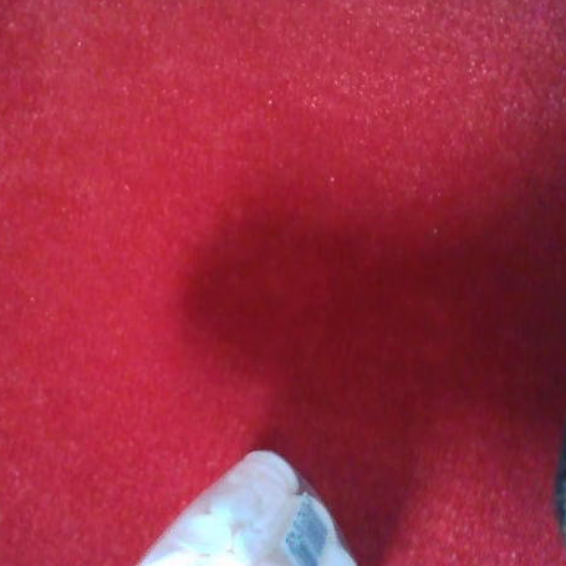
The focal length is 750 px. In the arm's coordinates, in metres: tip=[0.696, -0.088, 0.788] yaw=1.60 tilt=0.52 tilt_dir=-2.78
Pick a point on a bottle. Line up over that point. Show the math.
Bottle: pixel (251, 521)
Going straight down, the gripper lands at: (300, 428)
Gap right in the image ≈ -0.003 m
Gap up in the image ≈ -0.010 m
Image right, in the arm's axes = (cos(yaw), sin(yaw)) = (cos(1.60), sin(1.60)) = (-0.029, 1.000)
Image up, in the arm's axes = (-sin(yaw), cos(yaw)) = (-1.000, -0.029)
Move = gap right · image right + gap up · image up = -0.003 · (-0.029, 1.000) + (-0.010) · (-1.000, -0.029) = (0.010, -0.003) m
Target = tip + move = (0.696, -0.088) + (0.010, -0.003) = (0.706, -0.091) m
Length of the move = √(0.010² + (-0.003)²) = 0.010 m
Lined up already (within 0.02 m)? 0.010 < 0.02, so yes
